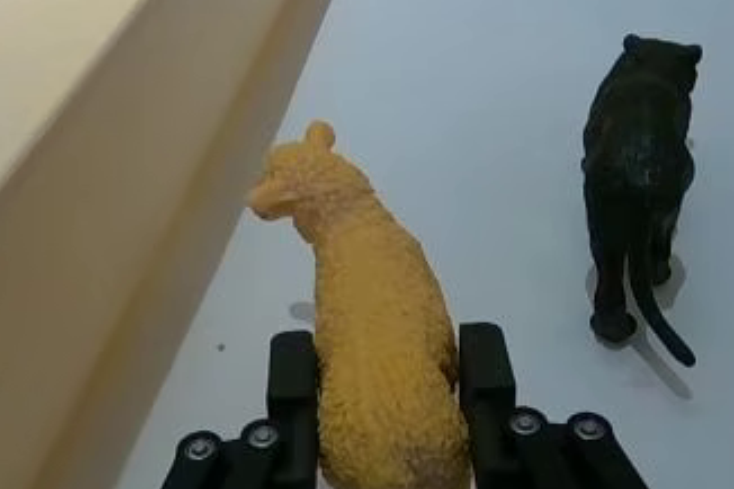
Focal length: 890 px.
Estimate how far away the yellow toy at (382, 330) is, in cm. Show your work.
Physical span ≈ 2.6 cm
Edge pixels: (316, 349), (448, 312)
Span in the image = √((448 − 316)² + (349 − 312)²) = 137 px
Depth = focal length × physical span / span in the image = 890 × 2.6 / 137 = 16.9 cm
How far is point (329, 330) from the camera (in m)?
0.168
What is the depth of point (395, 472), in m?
0.151
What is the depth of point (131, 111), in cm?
20.6
